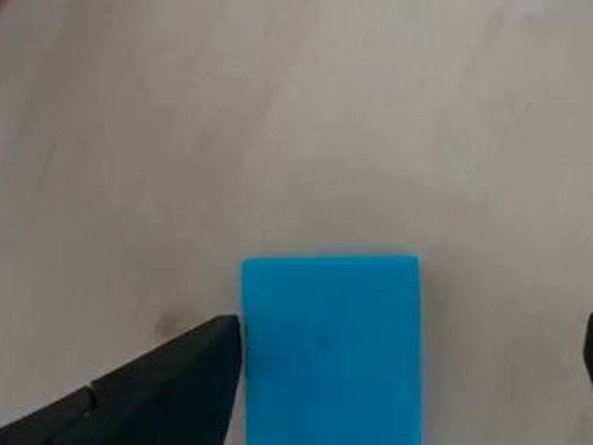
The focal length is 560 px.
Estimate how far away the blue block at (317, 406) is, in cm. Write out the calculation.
Actual size ~ 3.3 cm
Opposite edges: (245, 407), (419, 405)
Apparent size = sqrt((419 - 245)**2 + (407 - 405)**2) = 174 px
Distance from the camera = focal length * actual size / apparent size = 560 * 3.3 / 174 = 10.6 cm
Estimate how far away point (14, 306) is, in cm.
12.2
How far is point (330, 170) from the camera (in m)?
0.12
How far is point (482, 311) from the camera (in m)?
0.13
